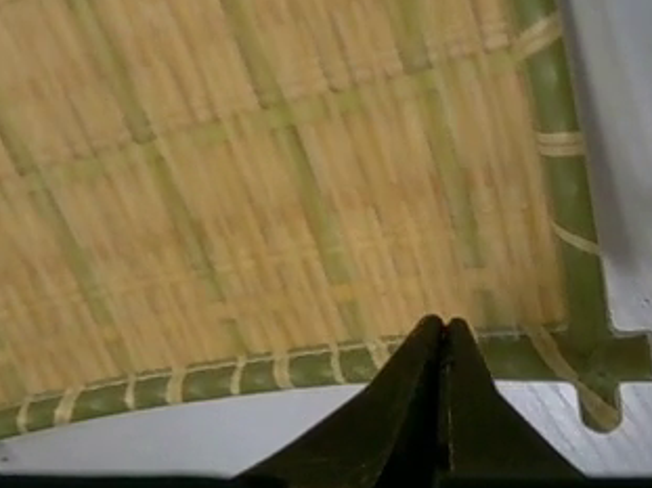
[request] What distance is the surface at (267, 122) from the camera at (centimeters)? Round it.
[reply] 18 centimeters.
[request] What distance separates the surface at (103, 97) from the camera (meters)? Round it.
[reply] 0.19 meters.
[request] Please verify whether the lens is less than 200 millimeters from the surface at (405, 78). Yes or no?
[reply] Yes.
